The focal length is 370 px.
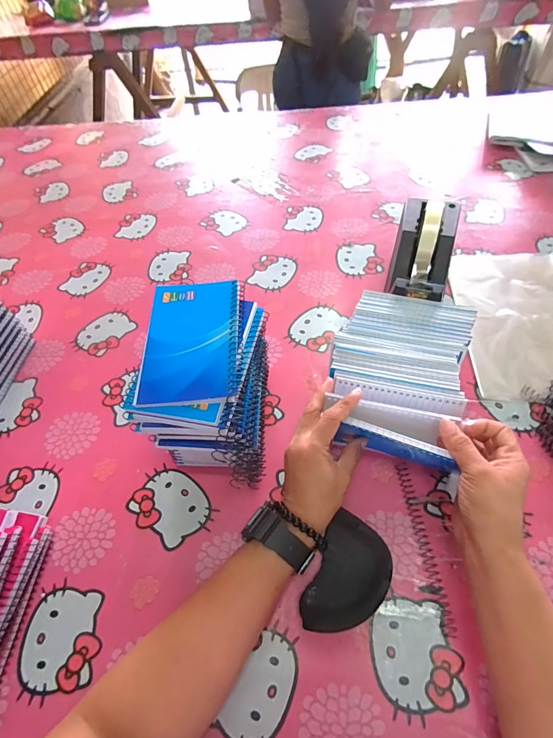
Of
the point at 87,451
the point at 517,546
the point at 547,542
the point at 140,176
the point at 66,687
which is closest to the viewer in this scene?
the point at 517,546

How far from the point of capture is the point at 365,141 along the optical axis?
2.749 feet

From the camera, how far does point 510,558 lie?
0.281 m

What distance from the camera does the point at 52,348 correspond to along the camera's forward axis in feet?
1.790

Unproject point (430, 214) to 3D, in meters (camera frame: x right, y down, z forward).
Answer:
(0.195, -0.197, 0.468)

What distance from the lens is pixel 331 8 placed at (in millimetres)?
1183

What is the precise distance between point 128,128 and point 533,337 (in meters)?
1.068

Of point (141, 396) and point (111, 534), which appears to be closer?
point (141, 396)

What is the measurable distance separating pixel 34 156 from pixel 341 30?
1065 mm

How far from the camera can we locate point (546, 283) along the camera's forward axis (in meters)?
0.549

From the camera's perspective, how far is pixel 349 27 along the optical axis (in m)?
1.237

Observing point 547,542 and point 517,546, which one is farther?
point 547,542

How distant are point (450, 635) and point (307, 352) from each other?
33.6 centimetres

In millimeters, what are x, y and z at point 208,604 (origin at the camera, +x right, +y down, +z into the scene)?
(-56, 194, 302)

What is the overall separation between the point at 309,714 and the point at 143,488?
0.258 m

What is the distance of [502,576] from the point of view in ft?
0.916

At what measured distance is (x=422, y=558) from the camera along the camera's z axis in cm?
35.8

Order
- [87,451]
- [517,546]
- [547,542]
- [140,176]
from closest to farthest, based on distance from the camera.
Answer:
[517,546] < [547,542] < [87,451] < [140,176]

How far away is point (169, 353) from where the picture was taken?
316mm

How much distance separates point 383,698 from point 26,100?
2788 millimetres

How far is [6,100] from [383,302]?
2408mm

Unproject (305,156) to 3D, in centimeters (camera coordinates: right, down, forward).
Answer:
(6.6, -47.5, 82.2)

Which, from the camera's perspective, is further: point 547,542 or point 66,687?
point 547,542
